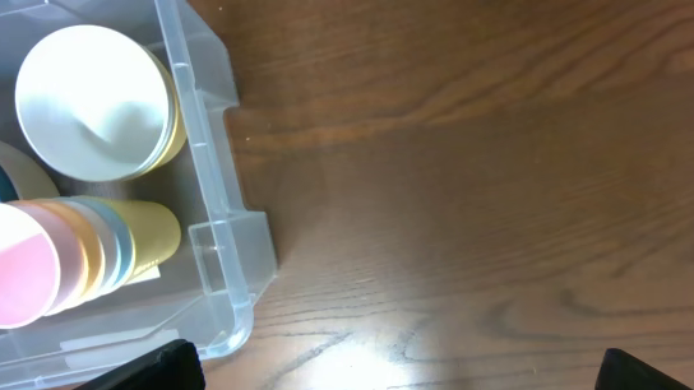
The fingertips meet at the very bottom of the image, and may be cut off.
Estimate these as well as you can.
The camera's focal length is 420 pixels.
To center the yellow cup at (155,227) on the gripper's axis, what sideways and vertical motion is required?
20.4 centimeters left, then 7.4 centimeters down
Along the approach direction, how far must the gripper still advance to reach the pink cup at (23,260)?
13.9 centimeters
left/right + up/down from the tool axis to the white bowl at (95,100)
25.2 centimeters left, then 2.6 centimeters up
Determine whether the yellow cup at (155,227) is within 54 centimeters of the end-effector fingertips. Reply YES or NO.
YES
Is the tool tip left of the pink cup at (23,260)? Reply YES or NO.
NO
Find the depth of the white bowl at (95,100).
34.4 centimeters
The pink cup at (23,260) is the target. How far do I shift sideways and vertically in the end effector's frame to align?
21.9 centimeters left, then 4.7 centimeters down
